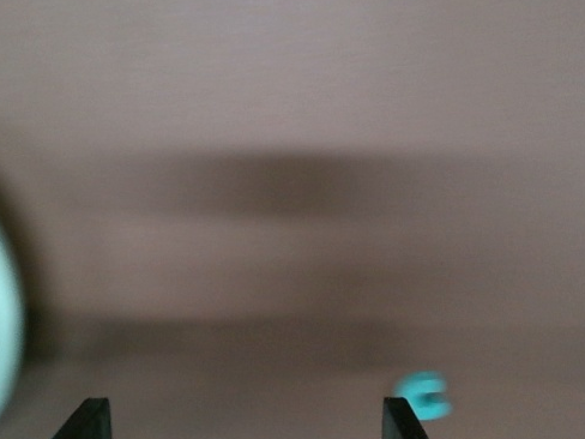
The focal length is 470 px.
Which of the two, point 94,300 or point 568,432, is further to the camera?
point 568,432

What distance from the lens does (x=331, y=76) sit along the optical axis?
205 millimetres

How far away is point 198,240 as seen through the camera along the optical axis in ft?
0.722

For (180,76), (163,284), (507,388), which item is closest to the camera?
(180,76)

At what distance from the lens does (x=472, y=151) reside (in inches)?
8.47

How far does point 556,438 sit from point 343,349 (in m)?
0.133

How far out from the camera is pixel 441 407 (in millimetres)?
242

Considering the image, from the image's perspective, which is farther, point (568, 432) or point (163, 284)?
point (568, 432)

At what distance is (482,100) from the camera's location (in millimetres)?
210

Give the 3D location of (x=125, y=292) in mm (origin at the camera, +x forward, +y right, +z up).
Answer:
(225, -82, -36)

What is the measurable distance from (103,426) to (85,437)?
1.4 cm

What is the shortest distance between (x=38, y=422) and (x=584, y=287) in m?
0.292

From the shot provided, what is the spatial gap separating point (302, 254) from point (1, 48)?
0.160 m

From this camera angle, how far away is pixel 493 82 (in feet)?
0.682

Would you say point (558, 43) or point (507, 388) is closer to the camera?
point (558, 43)

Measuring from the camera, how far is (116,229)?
21.7cm

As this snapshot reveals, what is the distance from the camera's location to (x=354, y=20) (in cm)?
19.9

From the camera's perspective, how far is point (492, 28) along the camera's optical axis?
0.202 m

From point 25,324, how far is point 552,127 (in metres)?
0.268

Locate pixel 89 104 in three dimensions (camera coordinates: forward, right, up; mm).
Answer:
(202, -90, 50)

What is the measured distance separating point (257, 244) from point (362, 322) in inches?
2.63

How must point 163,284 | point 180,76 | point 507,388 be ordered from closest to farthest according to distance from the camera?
1. point 180,76
2. point 163,284
3. point 507,388

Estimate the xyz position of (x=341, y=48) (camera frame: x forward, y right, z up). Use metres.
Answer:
(0.202, 0.021, 0.073)
